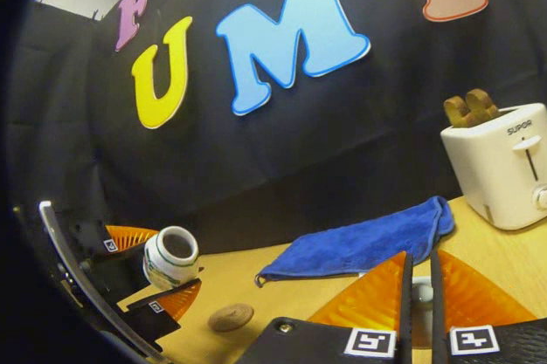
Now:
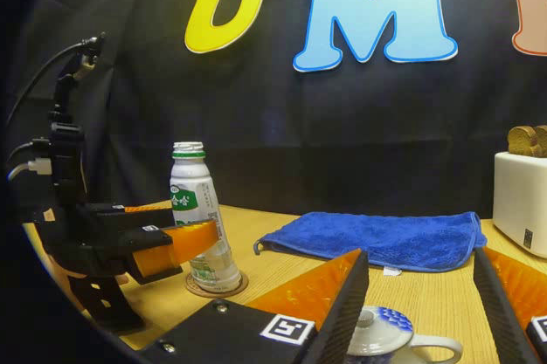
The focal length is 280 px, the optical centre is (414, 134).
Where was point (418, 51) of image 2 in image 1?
[335, 58]
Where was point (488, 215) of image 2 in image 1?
[458, 192]
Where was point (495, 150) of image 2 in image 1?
[440, 128]
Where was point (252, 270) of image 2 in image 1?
[255, 303]
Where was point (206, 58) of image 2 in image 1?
[163, 130]
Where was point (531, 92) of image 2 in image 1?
[462, 59]
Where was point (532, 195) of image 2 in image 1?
[475, 168]
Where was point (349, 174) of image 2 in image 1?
[319, 192]
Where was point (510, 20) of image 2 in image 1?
out of view
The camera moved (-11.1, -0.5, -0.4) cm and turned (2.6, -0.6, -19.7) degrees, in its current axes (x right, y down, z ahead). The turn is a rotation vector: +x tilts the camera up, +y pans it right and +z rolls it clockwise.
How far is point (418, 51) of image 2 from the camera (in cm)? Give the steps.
Same point in image 1: (335, 58)
Lens distortion: too large to triangulate
Estimated depth ≈ 61.6 cm
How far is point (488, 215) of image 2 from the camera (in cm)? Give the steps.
Same point in image 1: (458, 192)
Lens distortion: too large to triangulate
Estimated depth ≈ 62.3 cm
